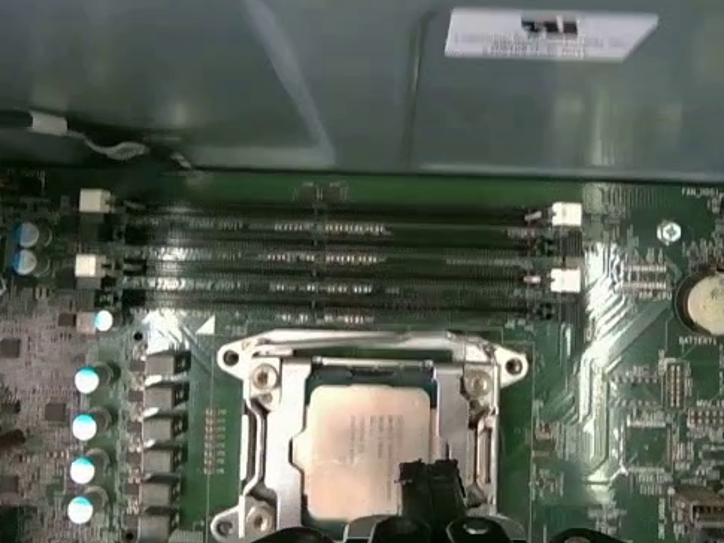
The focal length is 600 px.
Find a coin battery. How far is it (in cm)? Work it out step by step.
Location: (708, 303)
Edge pixels: (711, 269), (711, 334)
Span in pixels = 334 − 269 = 65 px
Real span ≈ 2.1 cm
Depth = focal length × real span ÷ span in pixels = 600 × 2.1 ÷ 65 = 19.4 cm
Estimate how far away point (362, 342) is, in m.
0.195
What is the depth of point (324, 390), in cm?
18.9
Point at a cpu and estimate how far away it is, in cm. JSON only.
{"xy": [357, 443], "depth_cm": 18.8}
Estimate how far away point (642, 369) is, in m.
0.198
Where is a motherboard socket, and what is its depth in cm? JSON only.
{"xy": [263, 399], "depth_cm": 19.4}
